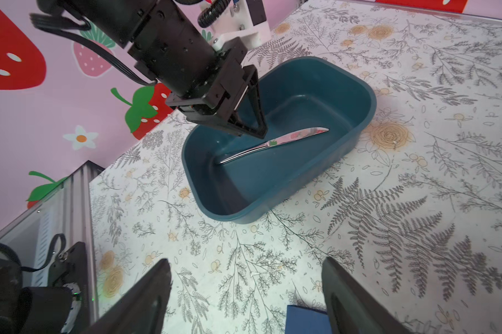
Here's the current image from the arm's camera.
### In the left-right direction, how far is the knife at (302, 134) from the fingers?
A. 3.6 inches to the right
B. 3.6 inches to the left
A.

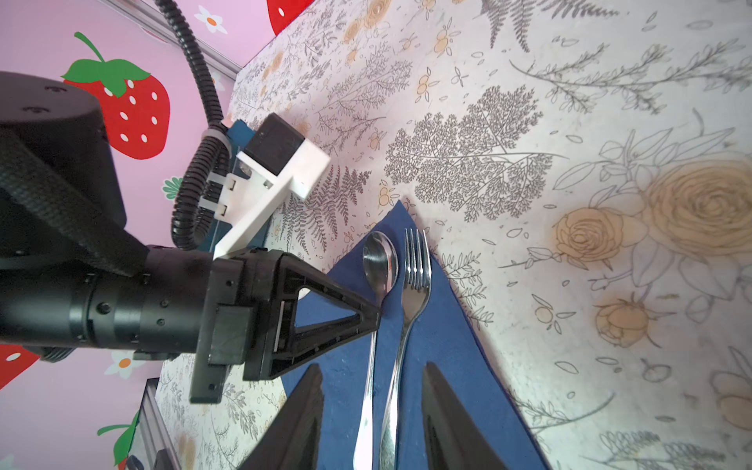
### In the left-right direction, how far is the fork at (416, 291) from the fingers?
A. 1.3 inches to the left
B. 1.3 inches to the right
B.

